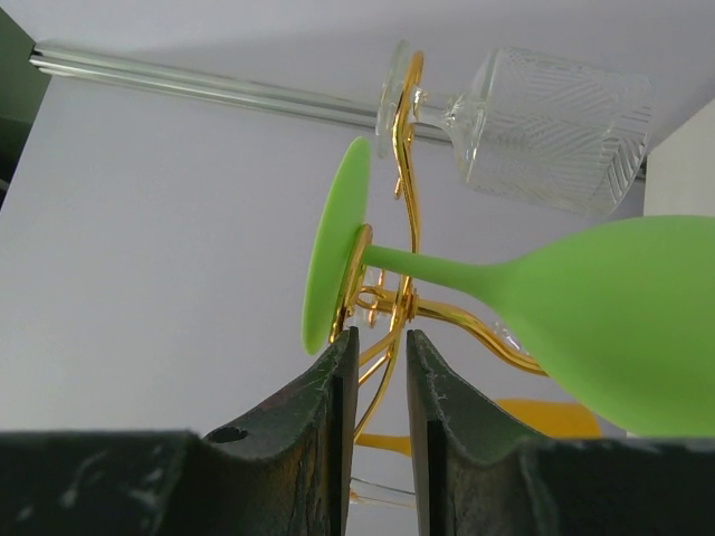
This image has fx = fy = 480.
> Along the viewing direction, how far away is the surface at (634, 150)?
A) 8 inches
B) 2 inches
C) 4 inches
A)
> Give me the difference in range between the surface at (129, 317) and the surface at (685, 203), the first being farther.
A) 3 inches
B) 14 inches
C) 1 inch
D) 6 inches
D)
> Looking at this photo, what's the depth of the surface at (48, 48)?
A) 14 inches
B) 20 inches
C) 30 inches
C)
> i need the depth for the surface at (406, 222)
A) 85 inches
B) 28 inches
C) 16 inches
D) 49 inches
B)
